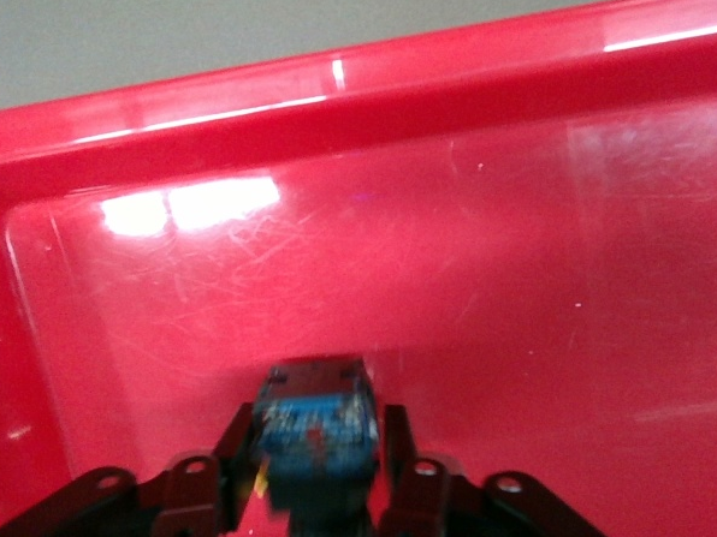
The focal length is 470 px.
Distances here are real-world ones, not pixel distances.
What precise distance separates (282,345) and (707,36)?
0.147 meters

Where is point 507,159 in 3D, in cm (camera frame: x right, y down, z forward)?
(4.7, -3.5, 14.9)

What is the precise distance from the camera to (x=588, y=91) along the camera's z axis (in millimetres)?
131

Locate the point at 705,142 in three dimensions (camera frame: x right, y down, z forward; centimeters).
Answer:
(10.8, -3.9, 14.6)

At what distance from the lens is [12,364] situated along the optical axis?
0.162 meters

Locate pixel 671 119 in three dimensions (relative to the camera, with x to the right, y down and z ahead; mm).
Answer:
(97, -46, 145)

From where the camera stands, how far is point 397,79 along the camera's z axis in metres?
0.118

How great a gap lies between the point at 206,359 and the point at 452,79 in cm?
12.3

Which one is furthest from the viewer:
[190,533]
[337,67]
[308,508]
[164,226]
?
[164,226]

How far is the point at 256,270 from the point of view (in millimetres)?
160

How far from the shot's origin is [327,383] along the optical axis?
0.142 m

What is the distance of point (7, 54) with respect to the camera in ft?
0.488

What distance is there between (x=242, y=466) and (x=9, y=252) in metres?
0.114

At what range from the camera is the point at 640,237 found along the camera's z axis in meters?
0.152

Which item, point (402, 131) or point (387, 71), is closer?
point (387, 71)

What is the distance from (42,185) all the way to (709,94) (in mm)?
208

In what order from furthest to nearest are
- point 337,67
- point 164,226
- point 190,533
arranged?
point 164,226 > point 337,67 > point 190,533

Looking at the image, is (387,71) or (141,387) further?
(141,387)

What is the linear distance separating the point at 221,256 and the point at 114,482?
3.00 inches

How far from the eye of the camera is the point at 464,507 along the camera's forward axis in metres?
0.108

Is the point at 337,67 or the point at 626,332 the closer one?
the point at 337,67

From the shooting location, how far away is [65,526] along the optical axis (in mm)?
91

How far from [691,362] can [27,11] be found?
247 mm
